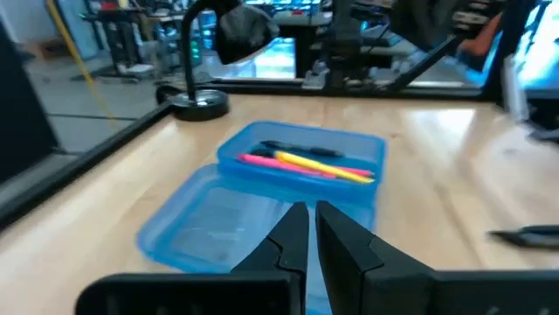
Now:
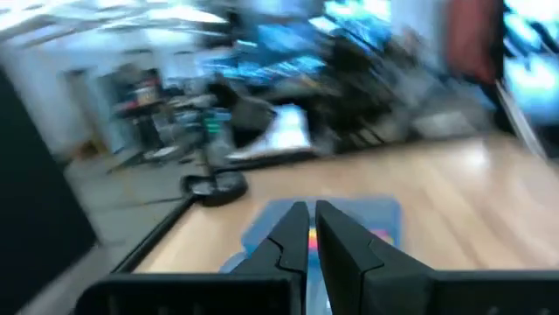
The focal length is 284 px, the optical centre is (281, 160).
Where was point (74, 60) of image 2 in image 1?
out of view
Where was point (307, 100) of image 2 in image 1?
[300, 32]
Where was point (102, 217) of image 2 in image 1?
[66, 124]
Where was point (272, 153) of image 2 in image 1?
[258, 79]
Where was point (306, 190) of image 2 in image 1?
[290, 118]
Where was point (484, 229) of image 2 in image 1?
[460, 180]
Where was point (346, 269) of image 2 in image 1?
on the gripper
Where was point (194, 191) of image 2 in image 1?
[170, 101]
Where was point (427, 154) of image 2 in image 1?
[418, 107]
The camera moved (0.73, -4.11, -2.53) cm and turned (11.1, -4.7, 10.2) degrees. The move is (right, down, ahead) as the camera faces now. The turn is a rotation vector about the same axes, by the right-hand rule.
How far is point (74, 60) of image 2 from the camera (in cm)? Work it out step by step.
In image 1: out of view, so can't triangulate
Depth by eye ≈ 427.1 cm
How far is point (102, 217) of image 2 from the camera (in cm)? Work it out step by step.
In image 1: (66, 124)
Lens distortion: small
Without the rotation = (66, 124) rotated by (-11.1, 4.7, -10.2) degrees = (101, 214)
Shift in y = 214 - 217 = -3 px, too small to triangulate
Depth by eye ≈ 314.4 cm
